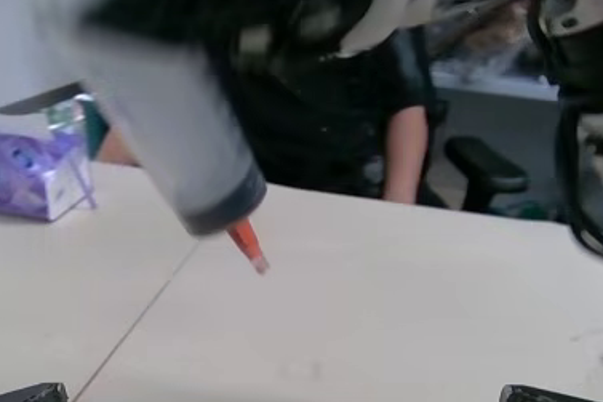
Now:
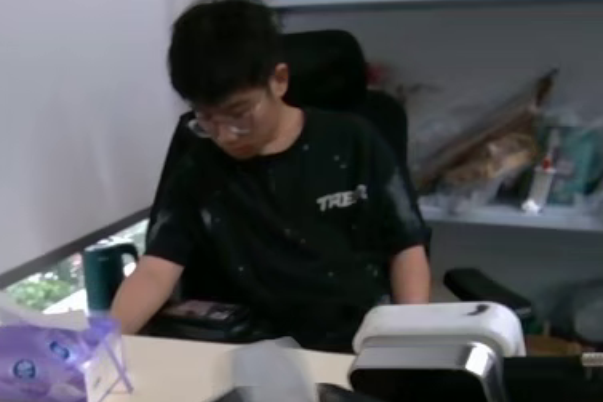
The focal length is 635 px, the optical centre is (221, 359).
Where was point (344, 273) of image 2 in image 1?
[338, 129]
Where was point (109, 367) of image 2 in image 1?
[74, 183]
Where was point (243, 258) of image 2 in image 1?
[237, 107]
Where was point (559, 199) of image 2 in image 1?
hidden
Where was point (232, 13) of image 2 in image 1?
out of view
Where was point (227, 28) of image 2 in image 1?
out of view
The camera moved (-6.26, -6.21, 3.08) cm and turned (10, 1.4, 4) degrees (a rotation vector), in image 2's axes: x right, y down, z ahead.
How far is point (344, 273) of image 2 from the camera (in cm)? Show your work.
Match in image 1: (338, 129)
Lens distortion: small
Without the rotation = (338, 129) rotated by (-10, -1.4, -4) degrees = (305, 242)
Disparity in x = 305 - 344 = -39 px
Pixels from centre = 305 - 221 = 84 px
Depth = (focal length * move right - pixels from centre * move ahead) / disparity = (635 * (-6.26) - 84 * 3.08) / (-39) = (-3975.1 - 258.72) / (-39) = -4233.82 / (-39) = 108.6 cm
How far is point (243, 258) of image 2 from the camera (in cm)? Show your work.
Match in image 1: (237, 107)
Lens distortion: small
Without the rotation = (237, 107) rotated by (-10, -1.4, -4) degrees = (208, 228)
Disparity in x = 208 - 243 = -35 px
Pixels from centre = 208 - 221 = -13 px
Depth = (focal length * move right - pixels from centre * move ahead) / disparity = (635 * (-6.26) - (-13) * 3.08) / (-35) = (-3975.1 - (-40.04)) / (-35) = -3935.06 / (-35) = 112.4 cm
